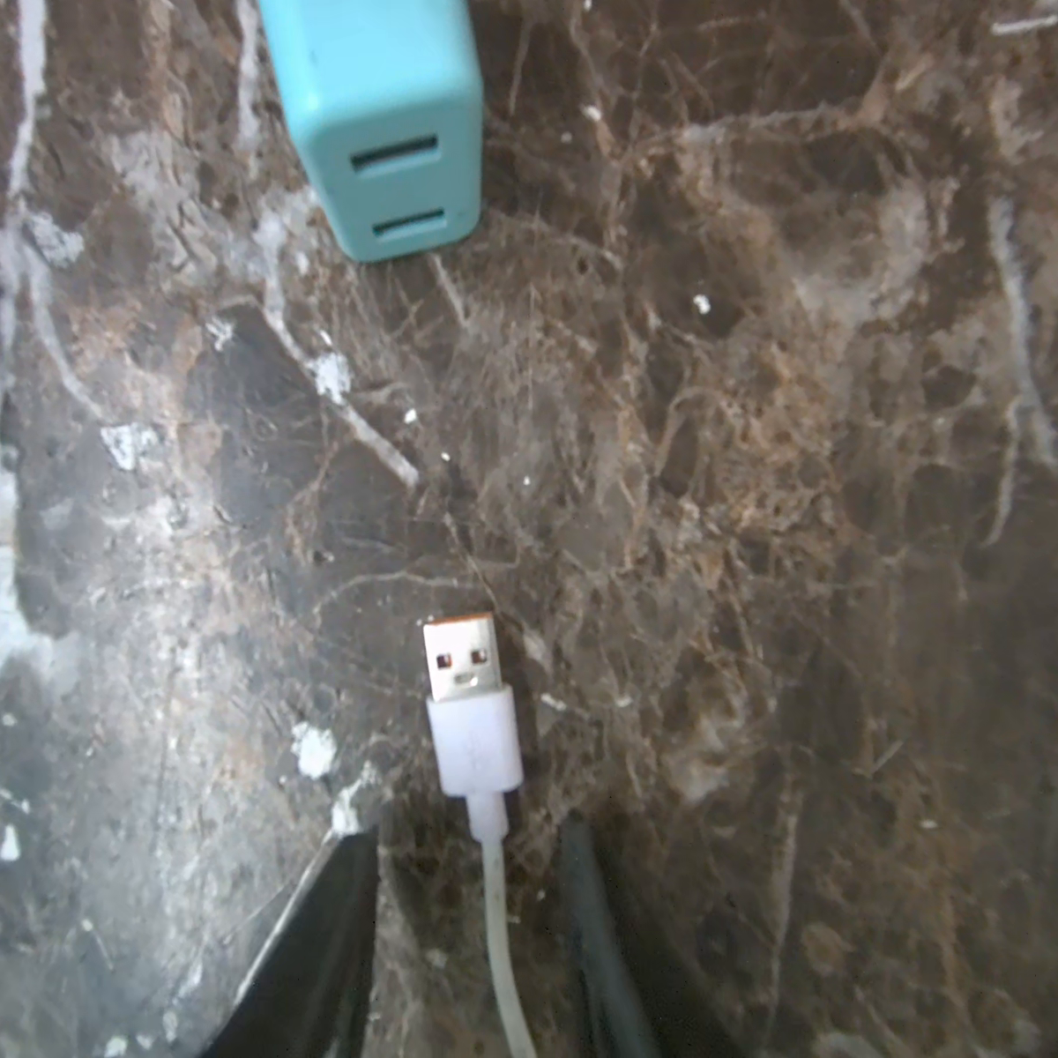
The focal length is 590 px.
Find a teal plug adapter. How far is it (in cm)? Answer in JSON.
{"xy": [384, 121], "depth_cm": 7.7}
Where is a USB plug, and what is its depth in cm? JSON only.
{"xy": [468, 698], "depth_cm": 10.3}
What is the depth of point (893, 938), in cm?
10.5
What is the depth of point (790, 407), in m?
0.110
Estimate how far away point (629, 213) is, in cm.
11.2
